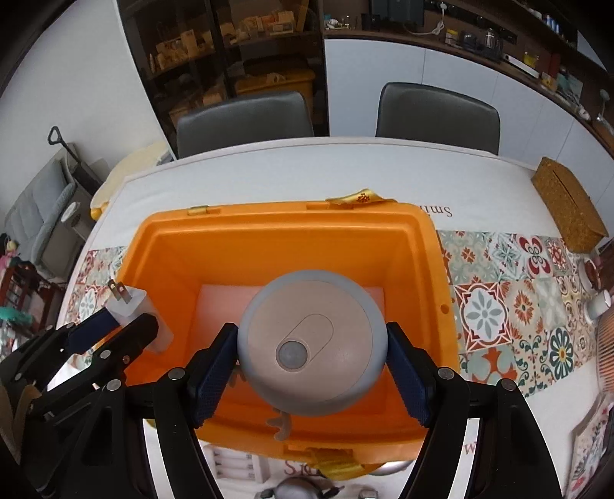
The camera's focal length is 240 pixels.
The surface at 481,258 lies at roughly 31.7 centimetres from the camera.
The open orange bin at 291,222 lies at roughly 20.5 centimetres from the camera.
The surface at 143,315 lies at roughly 12.5 centimetres from the camera.
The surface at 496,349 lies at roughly 24.0 centimetres from the camera.
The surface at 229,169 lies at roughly 48.6 centimetres from the camera.
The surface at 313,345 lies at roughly 9.2 centimetres from the camera.
